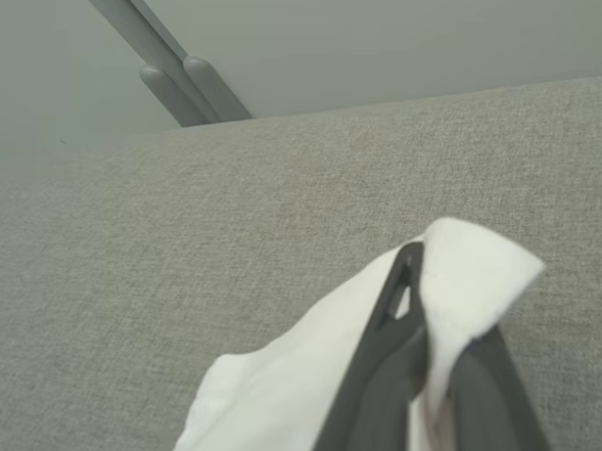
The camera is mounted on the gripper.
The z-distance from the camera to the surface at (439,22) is 17.6 in.
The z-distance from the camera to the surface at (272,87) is 24.4 in.
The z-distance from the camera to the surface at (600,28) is 14.8 in.
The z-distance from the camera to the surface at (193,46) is 24.3 in.
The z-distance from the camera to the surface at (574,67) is 16.5 in.
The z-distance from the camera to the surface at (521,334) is 4.7 in.
